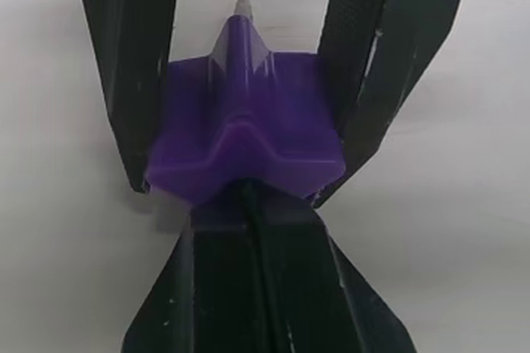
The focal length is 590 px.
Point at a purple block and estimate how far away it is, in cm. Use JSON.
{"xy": [244, 107], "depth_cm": 8.8}
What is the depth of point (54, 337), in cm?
10.0
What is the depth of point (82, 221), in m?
0.113
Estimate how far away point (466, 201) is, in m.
0.118
